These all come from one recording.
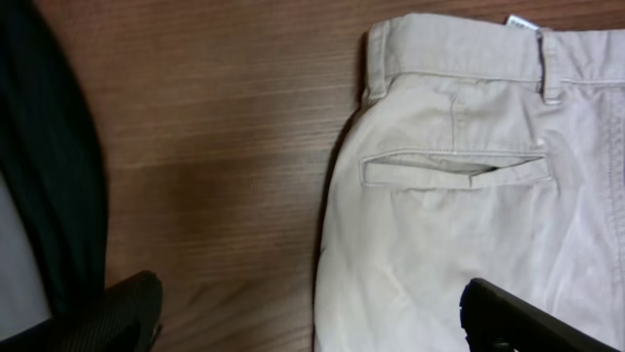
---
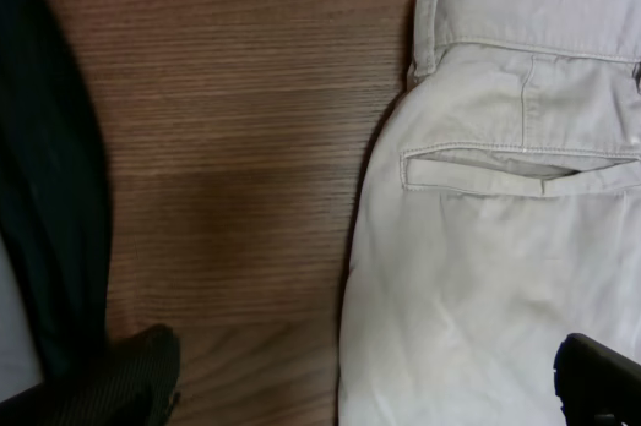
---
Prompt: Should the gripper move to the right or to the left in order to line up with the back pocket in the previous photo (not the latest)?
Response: right

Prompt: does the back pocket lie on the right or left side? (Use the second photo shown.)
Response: right

